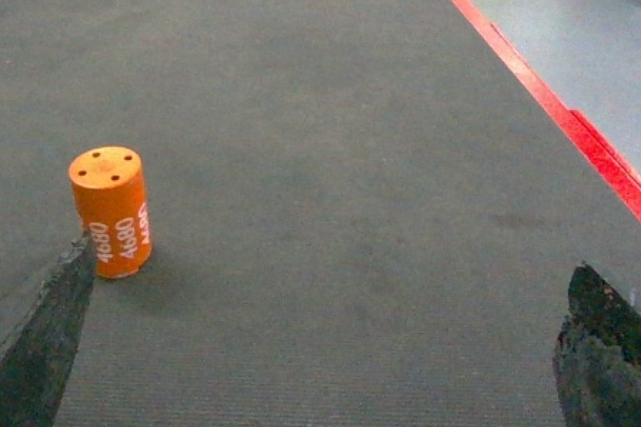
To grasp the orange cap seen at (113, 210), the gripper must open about 0.041m.
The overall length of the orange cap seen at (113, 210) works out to 0.088m.
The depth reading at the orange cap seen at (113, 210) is 0.353m.
